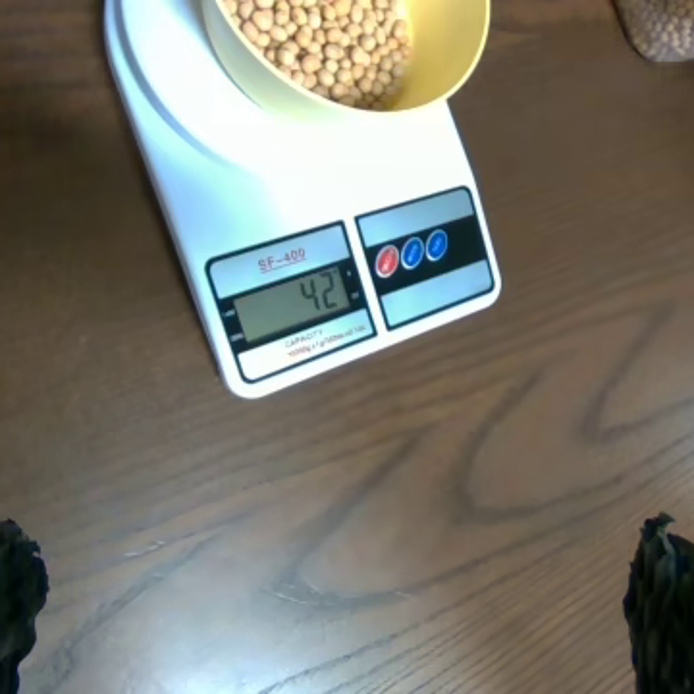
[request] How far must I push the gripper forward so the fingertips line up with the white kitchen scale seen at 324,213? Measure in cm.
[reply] Around 20.9 cm to go.
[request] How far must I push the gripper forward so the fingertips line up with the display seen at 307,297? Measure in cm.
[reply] Around 18.9 cm to go.
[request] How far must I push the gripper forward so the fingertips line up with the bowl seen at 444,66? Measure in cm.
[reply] Around 21.4 cm to go.
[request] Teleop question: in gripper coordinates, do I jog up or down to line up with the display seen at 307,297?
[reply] It's down in the gripper's frame.
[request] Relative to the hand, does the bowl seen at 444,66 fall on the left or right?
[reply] Pretty sure it's right.
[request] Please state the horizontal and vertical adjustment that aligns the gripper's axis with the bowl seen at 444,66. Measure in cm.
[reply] It's 4.3 cm right and 6.2 cm up.
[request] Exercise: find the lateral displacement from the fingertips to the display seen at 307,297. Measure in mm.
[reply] 15 mm left, roughly.
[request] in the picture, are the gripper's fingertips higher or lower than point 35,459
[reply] The gripper's fingertips are lower in the picture.
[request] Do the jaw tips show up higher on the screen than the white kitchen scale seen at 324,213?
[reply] No.
